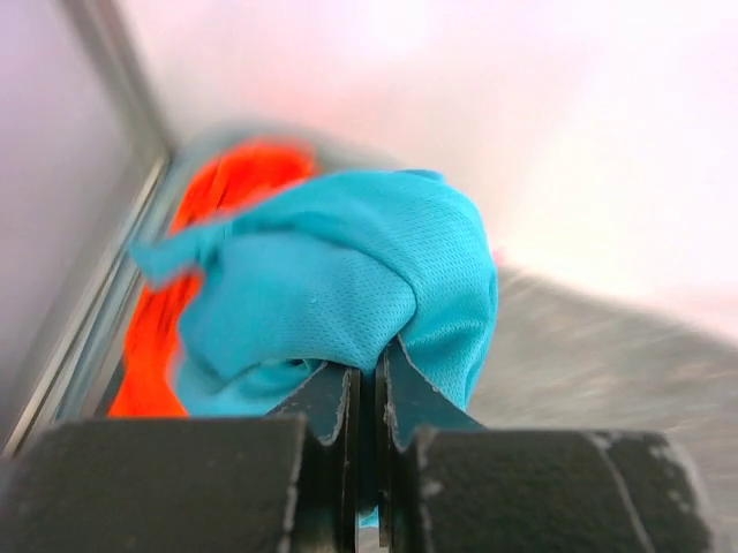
<question>What's the 3D distance point (474, 127) to point (295, 85)? Measure in cm. Answer in JSON.</question>
<answer>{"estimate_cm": 15.2}</answer>
<question>What's the 3D distance point (566, 159) to point (632, 300)? Measure in cm. Answer in JSON.</question>
<answer>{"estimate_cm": 27.3}</answer>
<question>What's the 3D distance point (363, 157) to point (526, 391)? Measure in cm. Answer in JSON.</question>
<answer>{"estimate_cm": 31.5}</answer>
<question>What is the distance between the camera and point (363, 157)? Measure in cm. Answer in JSON.</question>
<answer>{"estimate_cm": 43.9}</answer>
<question>depth of point (546, 204) relative to point (295, 85), how much more
Measure in cm. Answer in JSON.</question>
<answer>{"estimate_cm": 5.7}</answer>
